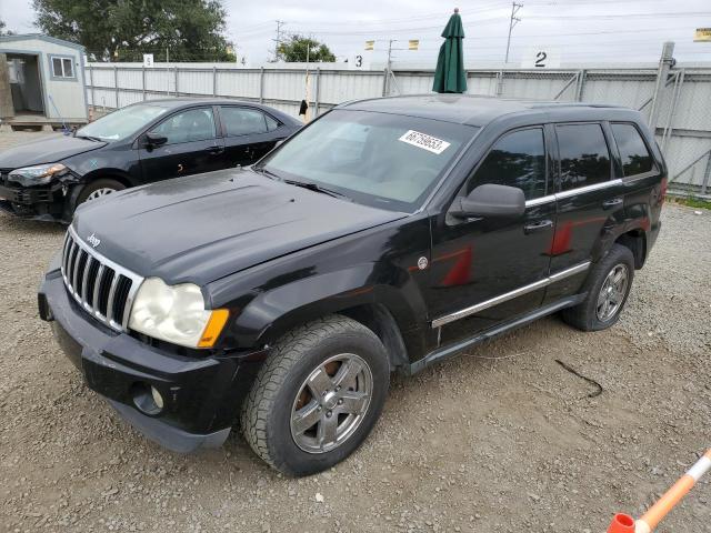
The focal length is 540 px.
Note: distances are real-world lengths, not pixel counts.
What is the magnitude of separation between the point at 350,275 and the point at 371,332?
342mm

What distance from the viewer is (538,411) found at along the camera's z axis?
10.9 feet

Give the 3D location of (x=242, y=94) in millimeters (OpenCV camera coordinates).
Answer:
(-4005, -6096, 19281)

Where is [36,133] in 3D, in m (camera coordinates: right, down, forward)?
(-10.12, -4.21, 17.20)

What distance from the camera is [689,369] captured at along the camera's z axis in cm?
403

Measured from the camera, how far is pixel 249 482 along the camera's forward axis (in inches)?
102

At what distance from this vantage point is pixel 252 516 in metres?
2.39

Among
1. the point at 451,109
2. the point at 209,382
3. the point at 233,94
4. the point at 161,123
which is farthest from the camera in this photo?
the point at 233,94

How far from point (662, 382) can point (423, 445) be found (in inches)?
78.1

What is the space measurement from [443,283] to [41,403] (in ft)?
7.64

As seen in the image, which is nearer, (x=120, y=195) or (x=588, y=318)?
(x=120, y=195)

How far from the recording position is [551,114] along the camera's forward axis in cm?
353

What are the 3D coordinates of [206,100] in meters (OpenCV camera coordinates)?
(-1.91, -2.12, 6.93)

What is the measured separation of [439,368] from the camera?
12.3 feet

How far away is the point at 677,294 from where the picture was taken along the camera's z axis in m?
5.45

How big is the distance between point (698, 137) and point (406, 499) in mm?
10239

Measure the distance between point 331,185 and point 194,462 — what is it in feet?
5.45

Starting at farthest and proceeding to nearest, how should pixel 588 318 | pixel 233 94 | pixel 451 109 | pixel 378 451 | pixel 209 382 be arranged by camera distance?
pixel 233 94 → pixel 588 318 → pixel 451 109 → pixel 378 451 → pixel 209 382

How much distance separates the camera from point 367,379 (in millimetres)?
2699

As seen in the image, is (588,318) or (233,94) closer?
(588,318)

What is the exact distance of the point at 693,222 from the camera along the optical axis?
873 cm

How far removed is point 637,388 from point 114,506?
3265 mm
